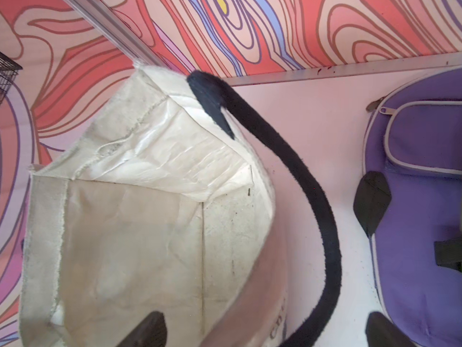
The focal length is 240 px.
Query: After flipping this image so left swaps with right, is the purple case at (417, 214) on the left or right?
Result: Left.
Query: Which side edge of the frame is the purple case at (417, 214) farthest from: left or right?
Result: Left.
